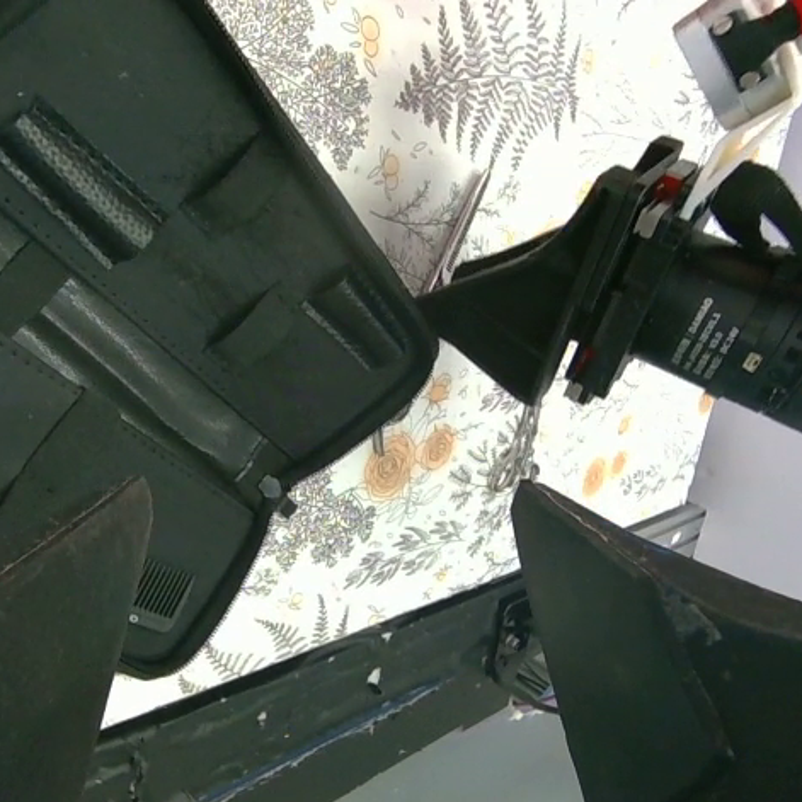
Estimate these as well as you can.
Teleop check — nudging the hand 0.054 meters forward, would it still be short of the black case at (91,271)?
Yes.
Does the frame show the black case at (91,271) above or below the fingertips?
Above.
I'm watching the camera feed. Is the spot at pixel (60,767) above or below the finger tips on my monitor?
Below.
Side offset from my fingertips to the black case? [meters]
Left 0.086 meters.
